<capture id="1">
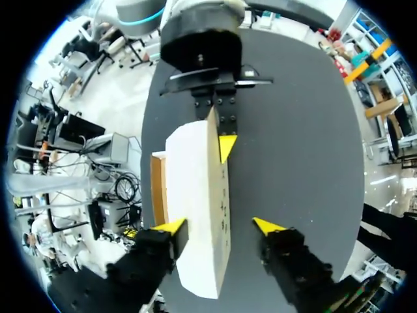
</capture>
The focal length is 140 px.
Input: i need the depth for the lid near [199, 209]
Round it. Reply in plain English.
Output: The depth is 0.11 meters.
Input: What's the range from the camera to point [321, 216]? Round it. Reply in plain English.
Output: That's 0.27 meters.
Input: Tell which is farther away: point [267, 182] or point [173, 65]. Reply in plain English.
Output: Point [267, 182] is deeper.
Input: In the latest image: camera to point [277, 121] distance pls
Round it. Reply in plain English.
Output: Close to 0.29 meters.
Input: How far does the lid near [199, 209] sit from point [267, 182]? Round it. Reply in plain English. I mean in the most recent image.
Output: About 0.21 meters.
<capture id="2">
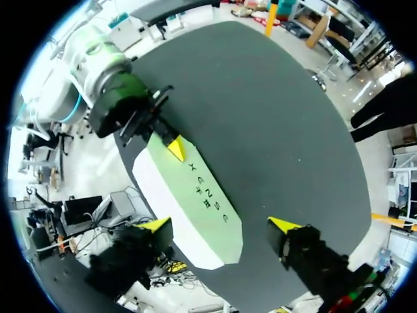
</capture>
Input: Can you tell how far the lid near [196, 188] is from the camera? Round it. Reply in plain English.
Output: Approximately 0.22 meters.
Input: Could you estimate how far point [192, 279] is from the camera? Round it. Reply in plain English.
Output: 1.06 meters, roughly.
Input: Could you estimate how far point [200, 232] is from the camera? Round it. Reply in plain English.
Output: Roughly 0.17 meters from the viewpoint.
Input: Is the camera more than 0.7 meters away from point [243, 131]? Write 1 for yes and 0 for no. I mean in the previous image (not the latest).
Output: 0
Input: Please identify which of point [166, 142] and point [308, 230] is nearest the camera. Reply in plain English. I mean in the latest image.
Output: Should be point [308, 230].
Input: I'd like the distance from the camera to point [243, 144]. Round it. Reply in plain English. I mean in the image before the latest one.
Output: 0.29 meters, roughly.
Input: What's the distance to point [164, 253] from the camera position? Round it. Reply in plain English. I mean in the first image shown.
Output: About 0.06 meters.
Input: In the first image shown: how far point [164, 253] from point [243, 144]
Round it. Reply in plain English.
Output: Straight line: 0.26 meters.
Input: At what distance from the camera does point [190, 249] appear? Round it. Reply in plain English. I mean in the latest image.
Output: 0.17 meters or so.
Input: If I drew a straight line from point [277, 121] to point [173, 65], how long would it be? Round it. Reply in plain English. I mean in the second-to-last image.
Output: Approximately 0.26 meters.
